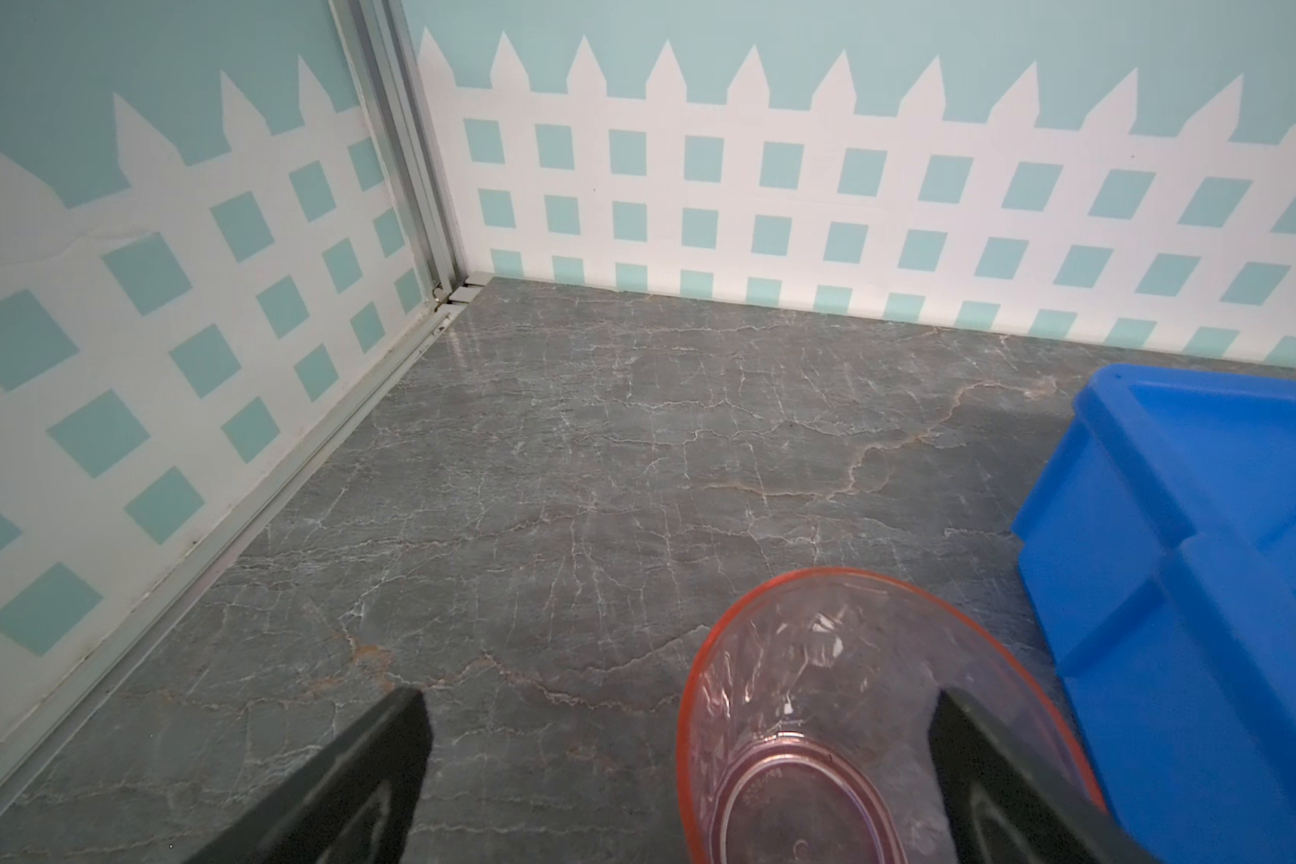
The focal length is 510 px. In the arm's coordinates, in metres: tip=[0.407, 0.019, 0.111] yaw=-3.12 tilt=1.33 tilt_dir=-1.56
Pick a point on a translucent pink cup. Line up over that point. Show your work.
Translucent pink cup: at (810, 800)
Going straight down, the gripper lands at: (670, 753)
Error right in the image ~ 0.050 m
Error up in the image ~ 0.016 m (measured in the arm's xy plane; from this camera angle, the point appears below the landing spot)
Image right, in the arm's axes = (cos(yaw), sin(yaw)) = (cos(-3.12), sin(-3.12)) = (-1.000, -0.022)
Image up, in the arm's axes = (-sin(yaw), cos(yaw)) = (0.022, -1.000)
Move = error right * image right + error up * image up = 0.050 * (-1.000, -0.022) + 0.016 * (0.022, -1.000) = (-0.050, -0.017) m
Target = tip + move = (0.407, 0.019) + (-0.050, -0.017) = (0.357, 0.002) m
Distance to move = sqrt((-0.050)**2 + (-0.017)**2) = 0.053 m
Lined up before the move (within 0.02 m)? 0.053 >= 0.02, so no
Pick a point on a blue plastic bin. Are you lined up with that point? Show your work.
Blue plastic bin: at (1202, 524)
Going straight down, the gripper lands at: (670, 753)
Error right in the image ~ 0.144 m
Error up in the image ~ 0.049 m
Image right, in the arm's axes = (cos(yaw), sin(yaw)) = (cos(-3.12), sin(-3.12)) = (-1.000, -0.022)
Image up, in the arm's axes = (-sin(yaw), cos(yaw)) = (0.022, -1.000)
Move = error right * image right + error up * image up = 0.144 * (-1.000, -0.022) + 0.049 * (0.022, -1.000) = (-0.143, -0.052) m
Target = tip + move = (0.407, 0.019) + (-0.143, -0.052) = (0.264, -0.033) m
Distance to move = sqrt((-0.143)**2 + (-0.052)**2) = 0.152 m
Lined up (within 0.02 m)? 0.152 >= 0.02, so no
